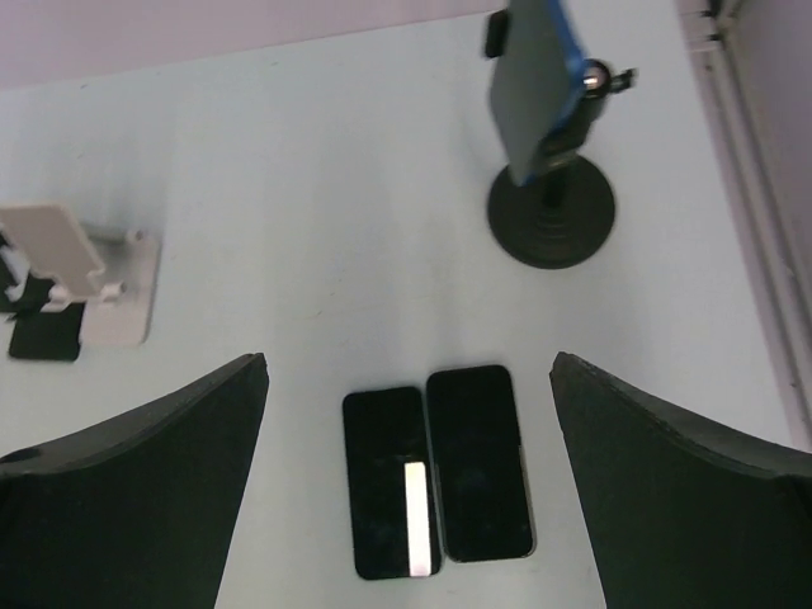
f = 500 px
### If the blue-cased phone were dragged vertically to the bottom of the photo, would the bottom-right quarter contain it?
yes

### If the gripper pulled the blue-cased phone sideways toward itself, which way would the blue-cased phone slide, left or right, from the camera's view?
left

